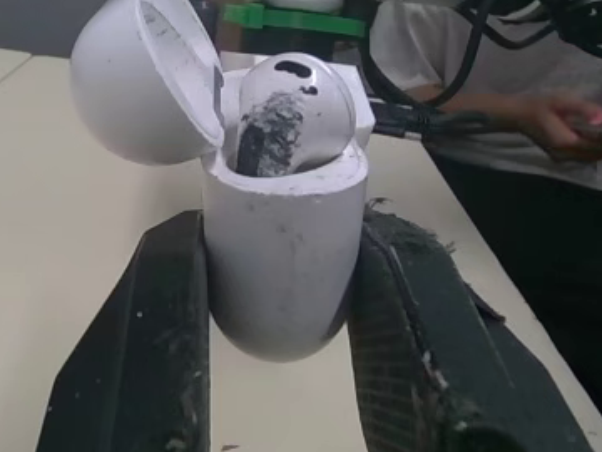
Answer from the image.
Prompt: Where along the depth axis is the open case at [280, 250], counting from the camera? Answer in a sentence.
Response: Seen from the camera, the open case at [280, 250] lies at a depth of 76 millimeters.

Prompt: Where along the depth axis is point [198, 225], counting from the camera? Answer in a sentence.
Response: Seen from the camera, point [198, 225] lies at a depth of 83 millimeters.

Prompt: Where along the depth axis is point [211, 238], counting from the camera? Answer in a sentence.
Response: Seen from the camera, point [211, 238] lies at a depth of 80 millimeters.

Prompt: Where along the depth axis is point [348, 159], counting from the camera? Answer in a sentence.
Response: Seen from the camera, point [348, 159] lies at a depth of 80 millimeters.

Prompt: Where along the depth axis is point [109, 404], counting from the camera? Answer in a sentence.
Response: Seen from the camera, point [109, 404] lies at a depth of 62 millimeters.

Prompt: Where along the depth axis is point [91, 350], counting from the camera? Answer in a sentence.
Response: Seen from the camera, point [91, 350] lies at a depth of 67 millimeters.

